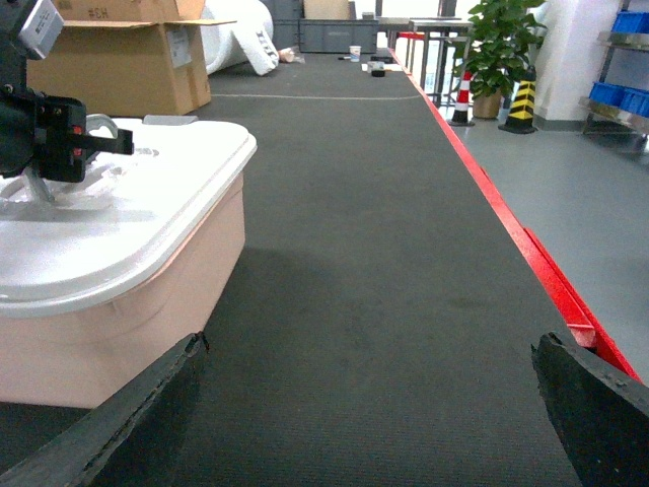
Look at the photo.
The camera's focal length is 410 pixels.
lateral gap from the fingertips to the red edge strip at pixel (589, 332) (inches; count right as positive): 10.3
forward TCP travel left to the red edge strip at pixel (589, 332) (inches): 10.2
